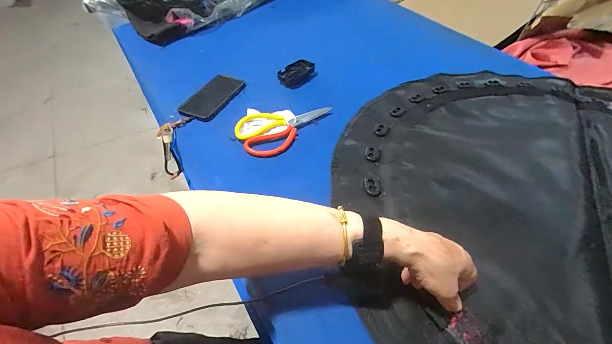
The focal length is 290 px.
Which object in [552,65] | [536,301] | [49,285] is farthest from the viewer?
[552,65]

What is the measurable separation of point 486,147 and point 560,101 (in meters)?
0.343

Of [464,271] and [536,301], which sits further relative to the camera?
[536,301]

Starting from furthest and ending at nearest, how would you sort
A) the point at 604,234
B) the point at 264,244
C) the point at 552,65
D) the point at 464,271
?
the point at 552,65
the point at 604,234
the point at 464,271
the point at 264,244

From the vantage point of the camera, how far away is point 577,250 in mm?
437

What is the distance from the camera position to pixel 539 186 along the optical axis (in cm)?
51.9

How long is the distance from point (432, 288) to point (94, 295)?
317mm

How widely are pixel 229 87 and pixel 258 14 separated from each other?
19.53 inches

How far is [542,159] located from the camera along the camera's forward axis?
1.831ft

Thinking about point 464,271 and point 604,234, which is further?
point 604,234

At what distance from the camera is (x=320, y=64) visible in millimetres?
1142

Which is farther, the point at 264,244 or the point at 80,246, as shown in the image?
the point at 264,244

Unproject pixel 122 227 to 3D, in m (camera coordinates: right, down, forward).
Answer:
(-0.145, 0.044, 0.228)

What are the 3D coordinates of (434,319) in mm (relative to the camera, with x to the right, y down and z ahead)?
(159, 183, 357)

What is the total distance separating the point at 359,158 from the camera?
552 mm

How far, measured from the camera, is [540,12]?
1.252 meters

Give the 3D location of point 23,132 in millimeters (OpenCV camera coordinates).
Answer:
(-1562, -217, 1590)

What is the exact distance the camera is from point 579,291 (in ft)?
1.297

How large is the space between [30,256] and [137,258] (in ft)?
0.207

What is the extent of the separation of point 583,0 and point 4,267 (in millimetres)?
1774

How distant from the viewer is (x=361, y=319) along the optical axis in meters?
0.363

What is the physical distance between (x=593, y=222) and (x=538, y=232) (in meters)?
0.111

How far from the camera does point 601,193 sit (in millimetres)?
517
